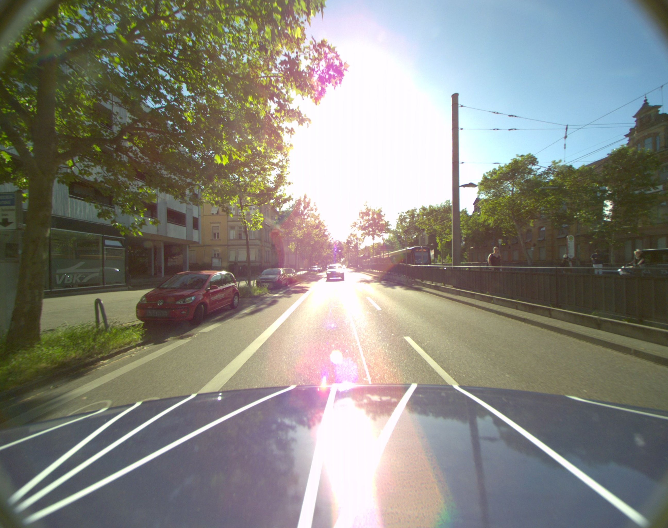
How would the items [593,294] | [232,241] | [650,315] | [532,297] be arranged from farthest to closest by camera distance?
[232,241]
[532,297]
[593,294]
[650,315]

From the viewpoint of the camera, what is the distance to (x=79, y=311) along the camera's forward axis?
878 centimetres

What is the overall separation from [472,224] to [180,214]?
4823cm

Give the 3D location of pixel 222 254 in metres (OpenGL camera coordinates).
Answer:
(-19.12, 2.10, -39.78)

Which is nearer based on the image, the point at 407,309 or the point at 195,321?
the point at 195,321

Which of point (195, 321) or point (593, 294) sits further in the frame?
point (195, 321)

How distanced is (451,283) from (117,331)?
37.1ft

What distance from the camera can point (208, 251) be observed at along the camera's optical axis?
39.8 meters

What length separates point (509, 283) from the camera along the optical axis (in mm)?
6871

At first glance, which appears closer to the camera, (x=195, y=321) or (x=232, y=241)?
(x=195, y=321)

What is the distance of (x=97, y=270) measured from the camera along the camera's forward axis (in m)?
13.8

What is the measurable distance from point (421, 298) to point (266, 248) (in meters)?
36.7

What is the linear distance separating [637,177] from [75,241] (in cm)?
4728

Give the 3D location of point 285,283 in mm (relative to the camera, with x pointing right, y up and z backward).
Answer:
(-3849, -1335, -18235)

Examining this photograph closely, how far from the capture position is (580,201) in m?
29.2

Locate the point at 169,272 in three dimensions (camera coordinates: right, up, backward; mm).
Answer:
(-21801, -706, -30769)

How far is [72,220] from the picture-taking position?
12284 millimetres

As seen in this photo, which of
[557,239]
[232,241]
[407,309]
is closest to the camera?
[407,309]

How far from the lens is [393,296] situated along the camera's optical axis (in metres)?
11.8

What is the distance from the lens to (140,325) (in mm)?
6114

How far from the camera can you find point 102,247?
13826 mm

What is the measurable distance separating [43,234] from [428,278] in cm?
1366

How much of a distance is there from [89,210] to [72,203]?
40.8 feet
